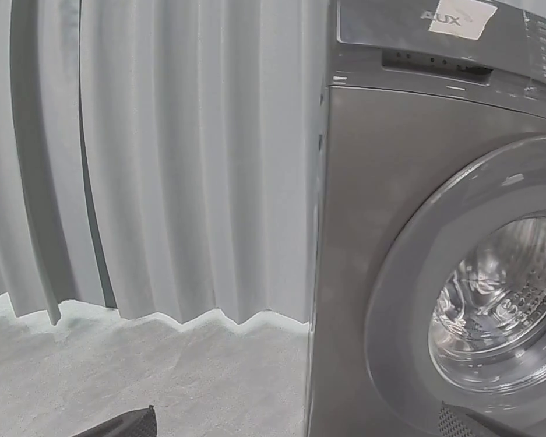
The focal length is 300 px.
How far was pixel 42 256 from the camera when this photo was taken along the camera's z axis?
3.014 ft

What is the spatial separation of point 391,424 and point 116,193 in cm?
98.7

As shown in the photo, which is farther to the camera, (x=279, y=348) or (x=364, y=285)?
(x=279, y=348)

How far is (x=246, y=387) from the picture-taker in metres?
0.780

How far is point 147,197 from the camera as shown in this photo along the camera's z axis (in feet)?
3.104

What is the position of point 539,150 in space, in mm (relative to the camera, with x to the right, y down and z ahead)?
(286, -84, 259)

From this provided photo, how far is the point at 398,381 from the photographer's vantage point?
14.10 inches

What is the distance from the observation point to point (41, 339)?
92.7 cm

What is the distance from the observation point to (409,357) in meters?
0.348

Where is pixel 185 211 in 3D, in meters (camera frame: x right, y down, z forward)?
(-0.279, -0.026, 0.960)

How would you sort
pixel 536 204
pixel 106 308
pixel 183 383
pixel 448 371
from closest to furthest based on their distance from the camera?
pixel 536 204
pixel 448 371
pixel 183 383
pixel 106 308

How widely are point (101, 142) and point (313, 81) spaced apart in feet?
2.164

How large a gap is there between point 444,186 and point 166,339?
999 millimetres

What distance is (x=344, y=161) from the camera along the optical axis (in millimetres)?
321

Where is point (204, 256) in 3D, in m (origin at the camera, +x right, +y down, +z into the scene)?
(-0.237, 0.128, 1.035)

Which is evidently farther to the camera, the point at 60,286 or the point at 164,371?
the point at 60,286

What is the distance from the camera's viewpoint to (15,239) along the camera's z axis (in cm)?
86.7

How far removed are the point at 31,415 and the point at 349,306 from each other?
3.016 ft

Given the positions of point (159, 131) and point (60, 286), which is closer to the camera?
point (159, 131)

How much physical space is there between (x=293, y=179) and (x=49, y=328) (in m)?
1.094

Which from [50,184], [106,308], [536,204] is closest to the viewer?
[536,204]

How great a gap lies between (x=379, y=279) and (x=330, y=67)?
23.3cm

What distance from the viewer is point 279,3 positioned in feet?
2.508
